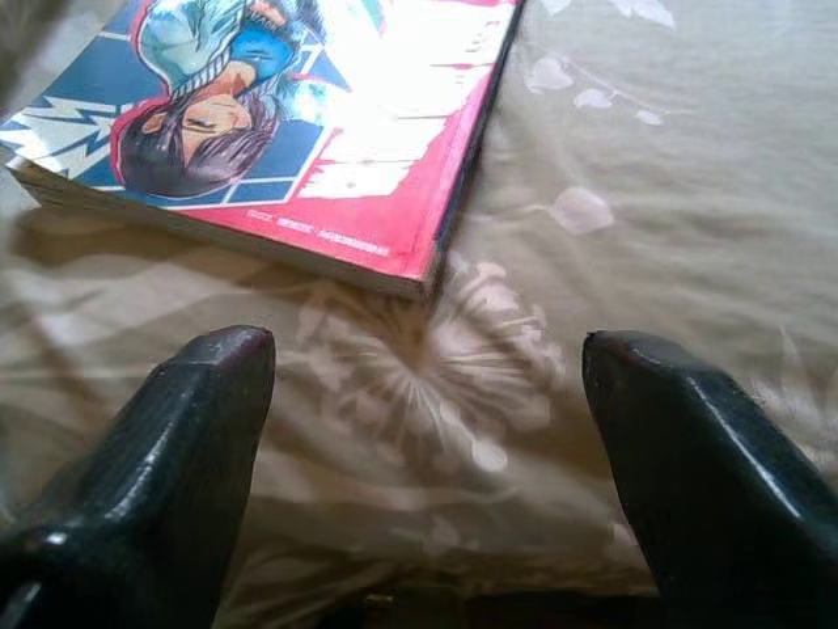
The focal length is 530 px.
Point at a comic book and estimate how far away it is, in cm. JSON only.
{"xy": [301, 131], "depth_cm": 18.5}
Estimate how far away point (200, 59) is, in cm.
19.9
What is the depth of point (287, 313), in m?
0.166
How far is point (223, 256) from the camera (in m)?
0.172
